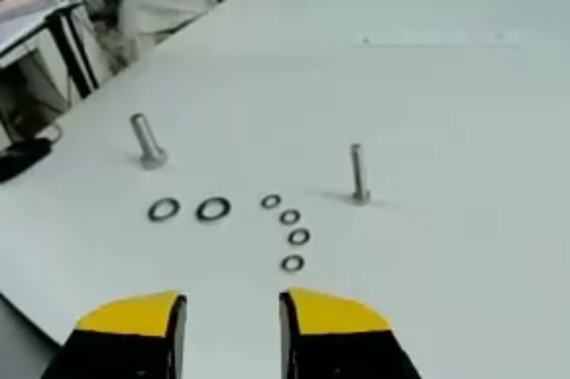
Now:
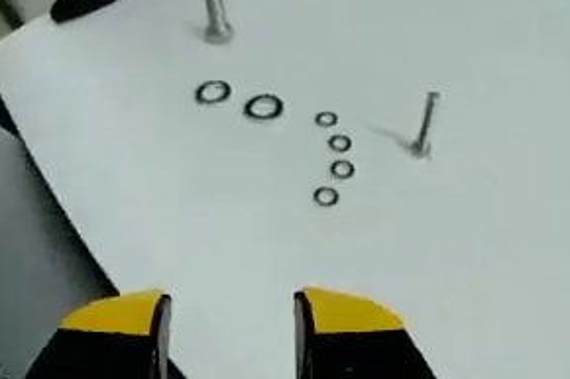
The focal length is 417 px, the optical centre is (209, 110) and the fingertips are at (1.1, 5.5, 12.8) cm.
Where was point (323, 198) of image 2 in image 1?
[290, 265]
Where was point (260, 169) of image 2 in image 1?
[225, 261]
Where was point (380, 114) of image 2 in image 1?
[316, 179]
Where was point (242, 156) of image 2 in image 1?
[205, 255]
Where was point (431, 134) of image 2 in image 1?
[366, 182]
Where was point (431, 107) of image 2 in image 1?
[357, 157]
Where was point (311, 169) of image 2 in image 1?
[271, 246]
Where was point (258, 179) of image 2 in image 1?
[226, 269]
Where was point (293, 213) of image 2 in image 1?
[267, 286]
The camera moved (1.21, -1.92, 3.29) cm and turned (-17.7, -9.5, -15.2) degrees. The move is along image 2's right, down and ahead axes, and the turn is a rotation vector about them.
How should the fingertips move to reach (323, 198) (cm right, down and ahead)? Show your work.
Same point in image 1: (290, 265)
Lens distortion: too large to triangulate
Estimated depth ~ 29.6 cm
Right of the camera ~ 8.5 cm
Down from the camera ~ 6.5 cm
From the fingertips = (right, down, depth) - fingertips = (8.5, 6.5, 29.6) - (1.1, 5.5, 12.8) = (7.4, 1.0, 16.8) cm
Between the fingers? no
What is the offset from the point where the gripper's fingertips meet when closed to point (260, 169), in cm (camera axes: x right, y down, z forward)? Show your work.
Same point in image 1: (225, 261)
Lens distortion: too large to triangulate
Estimated depth ~ 32.6 cm
Right of the camera = (x - centre x) * depth / focal length = (260 - 209) * 32.6 / 417 = 4.0 cm
Down from the camera = (y - centre y) * depth / focal length = (169 - 110) * 32.6 / 417 = 4.6 cm
From the fingertips = (right, down, depth) - fingertips = (4.0, 4.6, 32.6) - (1.1, 5.5, 12.8) = (2.9, -0.9, 19.8) cm
Between the fingers? no
